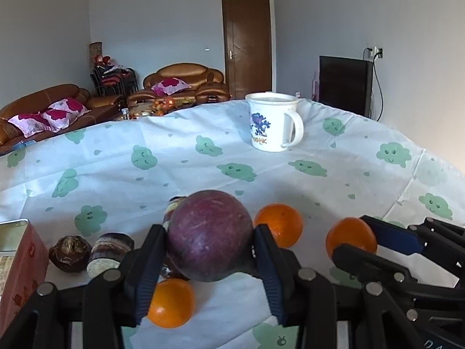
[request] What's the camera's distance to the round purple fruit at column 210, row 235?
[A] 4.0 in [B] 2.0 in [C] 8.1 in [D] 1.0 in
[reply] [A]
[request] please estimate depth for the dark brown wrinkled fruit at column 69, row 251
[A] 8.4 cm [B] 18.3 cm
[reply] [B]
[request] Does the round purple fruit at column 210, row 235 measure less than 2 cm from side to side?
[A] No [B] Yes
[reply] [A]
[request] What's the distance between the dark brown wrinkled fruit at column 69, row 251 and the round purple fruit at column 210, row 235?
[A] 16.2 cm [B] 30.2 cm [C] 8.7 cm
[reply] [A]
